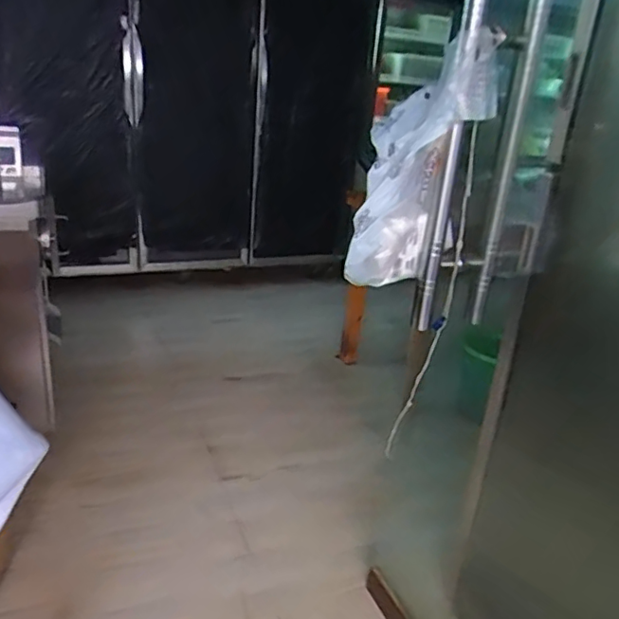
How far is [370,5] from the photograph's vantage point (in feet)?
7.98

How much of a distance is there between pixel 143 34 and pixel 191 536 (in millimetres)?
1892

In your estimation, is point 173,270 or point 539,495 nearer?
point 539,495

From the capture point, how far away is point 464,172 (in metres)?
0.88

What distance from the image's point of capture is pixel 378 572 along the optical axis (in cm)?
137.6

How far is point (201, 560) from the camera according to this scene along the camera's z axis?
142.2cm

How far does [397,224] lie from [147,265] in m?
2.08

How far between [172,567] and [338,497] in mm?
501

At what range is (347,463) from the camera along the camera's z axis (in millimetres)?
1820

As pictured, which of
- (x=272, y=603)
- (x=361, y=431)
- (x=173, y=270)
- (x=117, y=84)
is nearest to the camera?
(x=272, y=603)

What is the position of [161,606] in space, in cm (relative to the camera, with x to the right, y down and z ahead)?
(-33.2, 66.5, 128.9)

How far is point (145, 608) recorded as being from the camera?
1284 mm

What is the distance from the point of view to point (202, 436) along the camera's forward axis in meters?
1.85

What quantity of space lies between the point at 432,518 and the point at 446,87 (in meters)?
1.11

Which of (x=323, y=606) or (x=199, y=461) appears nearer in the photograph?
(x=323, y=606)

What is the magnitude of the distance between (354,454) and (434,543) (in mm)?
461

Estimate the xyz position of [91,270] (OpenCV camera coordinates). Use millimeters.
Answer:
(-1007, -180, 2666)

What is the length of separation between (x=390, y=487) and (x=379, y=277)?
3.188ft

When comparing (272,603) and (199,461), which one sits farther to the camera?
(199,461)

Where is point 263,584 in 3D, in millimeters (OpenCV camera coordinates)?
(-109, 646, 1353)

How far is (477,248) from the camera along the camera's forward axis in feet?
3.40

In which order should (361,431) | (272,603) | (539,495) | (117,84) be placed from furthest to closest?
1. (117,84)
2. (361,431)
3. (539,495)
4. (272,603)

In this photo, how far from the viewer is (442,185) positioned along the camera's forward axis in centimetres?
87.8
